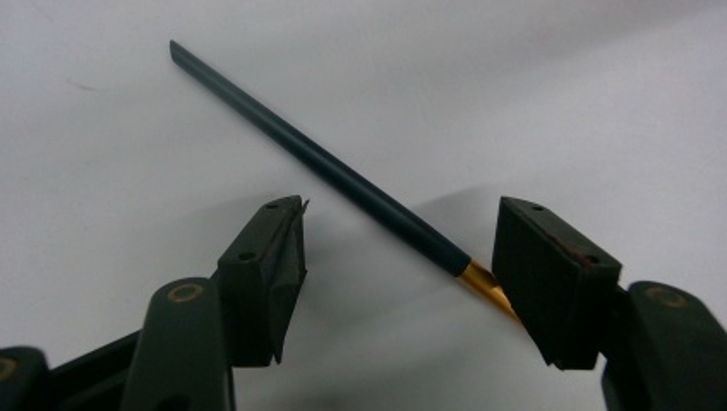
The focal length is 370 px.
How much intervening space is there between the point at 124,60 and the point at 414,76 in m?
0.088

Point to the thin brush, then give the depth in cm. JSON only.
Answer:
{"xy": [343, 177], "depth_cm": 10.9}

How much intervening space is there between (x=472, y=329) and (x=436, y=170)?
49mm

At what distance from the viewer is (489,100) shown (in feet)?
0.382

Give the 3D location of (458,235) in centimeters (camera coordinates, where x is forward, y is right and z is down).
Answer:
(11.2, 2.8, 0.9)

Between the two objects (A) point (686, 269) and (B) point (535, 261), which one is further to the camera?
(A) point (686, 269)

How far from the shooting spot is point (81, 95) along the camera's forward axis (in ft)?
0.360

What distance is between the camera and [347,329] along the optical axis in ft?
0.353

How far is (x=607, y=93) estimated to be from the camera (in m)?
0.119

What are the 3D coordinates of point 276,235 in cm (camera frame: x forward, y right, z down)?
(7.4, -1.7, 0.6)

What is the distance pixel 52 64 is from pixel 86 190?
0.131 ft

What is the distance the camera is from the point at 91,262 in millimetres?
105

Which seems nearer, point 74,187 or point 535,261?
point 535,261

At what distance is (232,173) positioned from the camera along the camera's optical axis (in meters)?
0.110

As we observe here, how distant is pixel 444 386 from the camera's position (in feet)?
0.353

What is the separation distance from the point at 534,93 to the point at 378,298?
81 millimetres

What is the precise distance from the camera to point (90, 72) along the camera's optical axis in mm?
110
